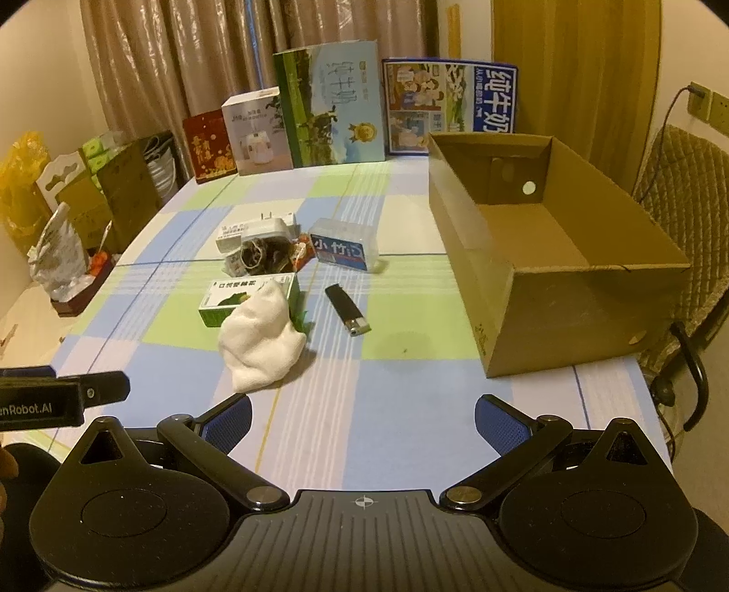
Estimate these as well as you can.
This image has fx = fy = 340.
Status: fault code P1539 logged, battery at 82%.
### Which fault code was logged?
The logged fault code is P1539.

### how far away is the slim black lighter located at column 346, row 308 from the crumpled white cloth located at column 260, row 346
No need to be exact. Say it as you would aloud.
Eleven centimetres.

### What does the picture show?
A robot's two dark grippers reach over a checked table holding a large open cardboard box, a crumpled white cloth and several small packages.

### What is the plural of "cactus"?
The plural of "cactus" is "cacti" or "cactuses".

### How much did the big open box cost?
Can't tell from the photo.

